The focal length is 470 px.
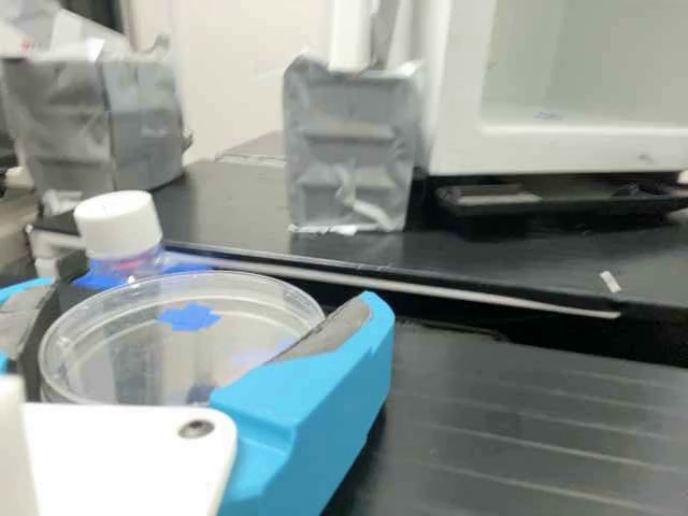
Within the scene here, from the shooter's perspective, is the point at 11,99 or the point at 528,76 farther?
the point at 528,76

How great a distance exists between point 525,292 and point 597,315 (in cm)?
4.0

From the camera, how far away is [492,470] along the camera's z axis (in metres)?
0.144

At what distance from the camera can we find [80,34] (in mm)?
398

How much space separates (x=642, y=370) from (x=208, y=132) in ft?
3.780

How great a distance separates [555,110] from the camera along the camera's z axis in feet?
1.757

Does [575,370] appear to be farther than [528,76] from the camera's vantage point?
No

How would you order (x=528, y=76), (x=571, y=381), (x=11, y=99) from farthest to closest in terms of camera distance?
(x=528, y=76) > (x=11, y=99) > (x=571, y=381)

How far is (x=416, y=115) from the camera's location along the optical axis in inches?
12.69

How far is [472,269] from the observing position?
29.5cm

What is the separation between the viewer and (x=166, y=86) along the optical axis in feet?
1.419

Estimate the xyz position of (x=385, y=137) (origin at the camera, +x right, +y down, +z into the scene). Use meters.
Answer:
(0.026, -0.084, 0.326)

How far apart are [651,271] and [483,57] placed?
17.9 centimetres

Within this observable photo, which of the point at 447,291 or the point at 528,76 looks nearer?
the point at 447,291

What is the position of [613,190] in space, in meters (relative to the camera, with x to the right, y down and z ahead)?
(0.234, -0.059, 0.417)

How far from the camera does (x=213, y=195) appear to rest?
1.426 ft

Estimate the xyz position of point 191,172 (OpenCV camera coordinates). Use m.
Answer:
(-0.169, -0.093, 0.510)

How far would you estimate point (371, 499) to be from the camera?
0.135m

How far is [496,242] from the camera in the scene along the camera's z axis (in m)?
0.338

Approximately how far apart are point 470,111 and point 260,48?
0.878m

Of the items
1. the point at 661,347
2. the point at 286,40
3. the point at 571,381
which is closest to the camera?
the point at 571,381

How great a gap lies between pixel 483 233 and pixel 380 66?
16.5 cm

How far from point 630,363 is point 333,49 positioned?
0.244 metres
